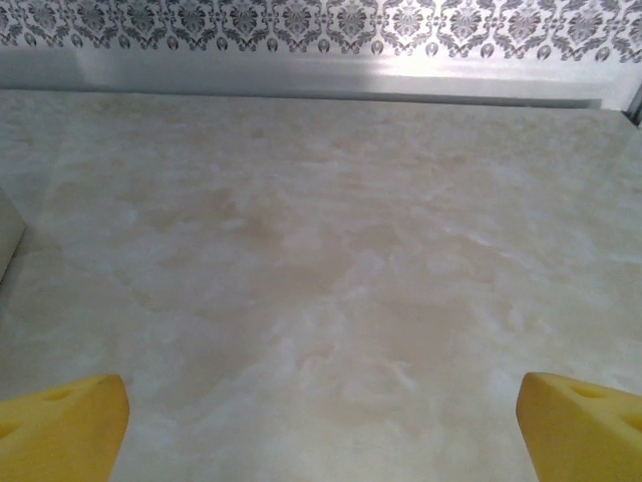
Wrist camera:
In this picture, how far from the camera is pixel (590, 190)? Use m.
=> Roughly 0.315 m.
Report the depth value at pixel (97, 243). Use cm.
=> Roughly 27.7 cm.
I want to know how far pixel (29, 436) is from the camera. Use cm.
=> Roughly 6.5 cm.
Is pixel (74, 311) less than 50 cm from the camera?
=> Yes.
